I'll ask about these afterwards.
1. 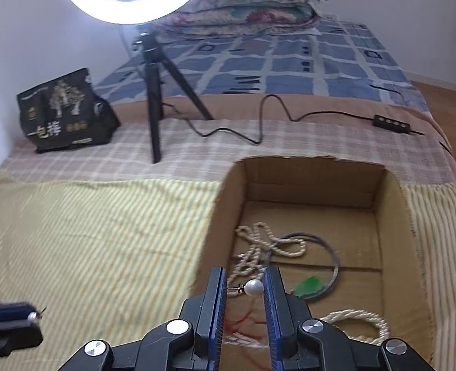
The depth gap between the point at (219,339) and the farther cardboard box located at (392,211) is 15.0 centimetres.
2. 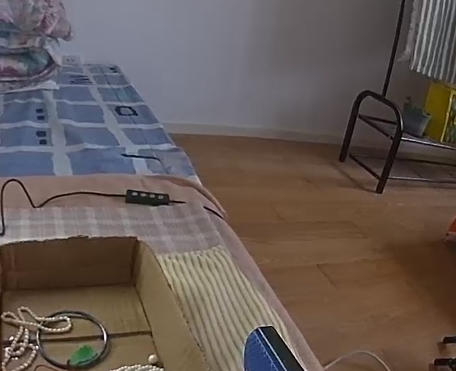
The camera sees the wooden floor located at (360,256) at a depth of 130.6 centimetres.
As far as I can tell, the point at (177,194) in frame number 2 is 70.9 centimetres from the camera.
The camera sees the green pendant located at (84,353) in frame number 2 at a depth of 36.3 centimetres.
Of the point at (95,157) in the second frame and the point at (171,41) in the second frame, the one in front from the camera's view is the point at (95,157) in the second frame.
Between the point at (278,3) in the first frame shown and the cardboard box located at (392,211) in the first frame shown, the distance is 94.2 centimetres.
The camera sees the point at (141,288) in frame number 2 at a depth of 44.8 centimetres.
